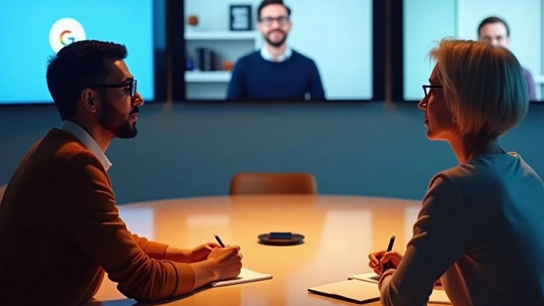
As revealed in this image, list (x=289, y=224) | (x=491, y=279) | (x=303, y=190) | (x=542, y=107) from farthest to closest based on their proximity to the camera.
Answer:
(x=542, y=107) → (x=303, y=190) → (x=289, y=224) → (x=491, y=279)

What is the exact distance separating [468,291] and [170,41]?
12.9 feet

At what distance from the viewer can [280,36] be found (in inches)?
200

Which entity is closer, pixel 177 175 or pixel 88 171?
pixel 88 171

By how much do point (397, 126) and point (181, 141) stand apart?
1.53 m

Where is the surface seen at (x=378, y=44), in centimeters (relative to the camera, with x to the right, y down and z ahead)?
(75, -76, 512)

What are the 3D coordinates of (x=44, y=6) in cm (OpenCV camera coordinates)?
(-148, -95, 477)

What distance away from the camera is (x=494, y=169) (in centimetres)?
154

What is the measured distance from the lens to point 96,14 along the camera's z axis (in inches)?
191

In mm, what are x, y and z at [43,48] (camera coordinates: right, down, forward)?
(-1481, -677, 4757)

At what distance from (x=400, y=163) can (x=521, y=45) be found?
3.72 feet

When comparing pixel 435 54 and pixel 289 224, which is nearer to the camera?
pixel 435 54

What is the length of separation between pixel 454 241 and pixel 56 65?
108 centimetres

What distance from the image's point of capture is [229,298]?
5.84ft

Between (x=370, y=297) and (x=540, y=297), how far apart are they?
1.35ft

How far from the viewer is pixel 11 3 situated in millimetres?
4716

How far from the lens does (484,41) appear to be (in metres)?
1.66

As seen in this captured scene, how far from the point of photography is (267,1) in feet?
16.6

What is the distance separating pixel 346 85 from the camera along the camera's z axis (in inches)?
201

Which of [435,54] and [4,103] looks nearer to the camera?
[435,54]

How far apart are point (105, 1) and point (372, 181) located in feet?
7.26

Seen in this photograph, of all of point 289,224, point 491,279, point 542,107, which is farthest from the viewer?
point 542,107

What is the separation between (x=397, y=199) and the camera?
3.61 metres
